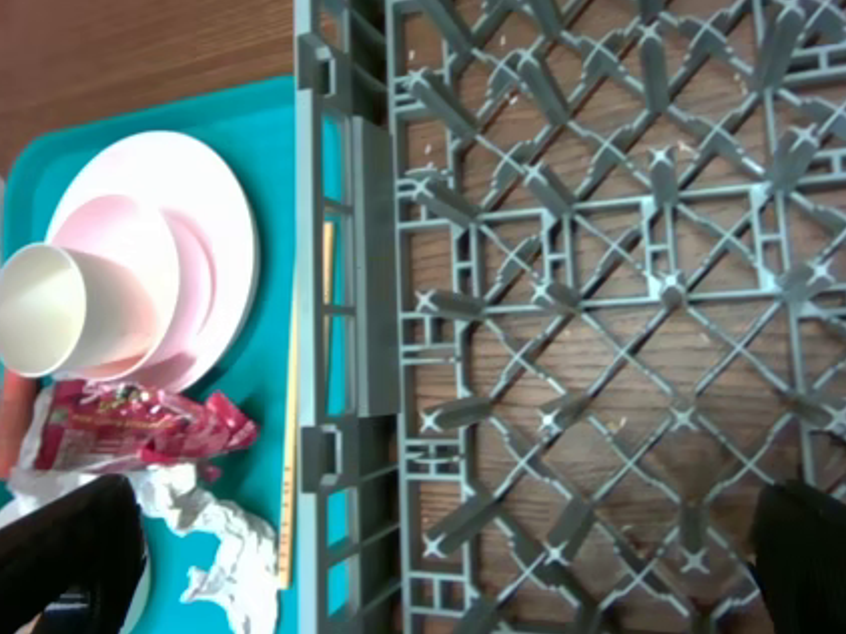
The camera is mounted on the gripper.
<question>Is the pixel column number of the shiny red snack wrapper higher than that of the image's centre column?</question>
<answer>no</answer>
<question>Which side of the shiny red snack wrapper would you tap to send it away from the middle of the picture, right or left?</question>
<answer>right</answer>
